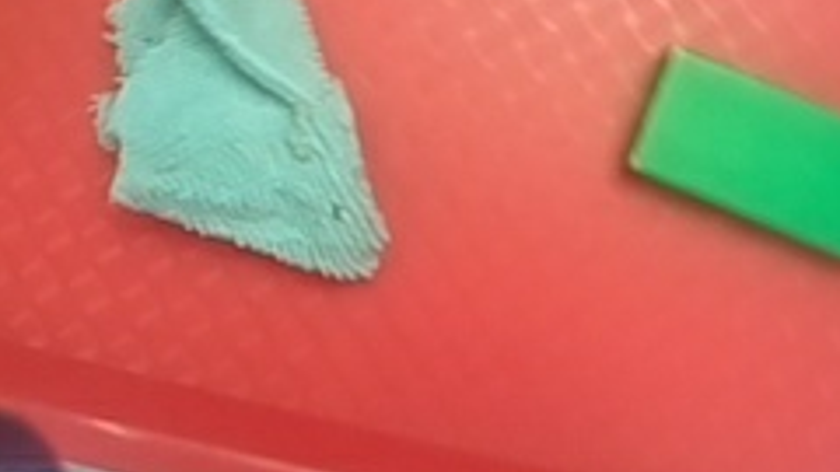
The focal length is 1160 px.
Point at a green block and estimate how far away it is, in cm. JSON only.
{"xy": [817, 176], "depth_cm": 25.0}
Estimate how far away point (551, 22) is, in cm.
26.4
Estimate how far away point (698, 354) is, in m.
0.258
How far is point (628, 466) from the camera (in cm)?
25.5
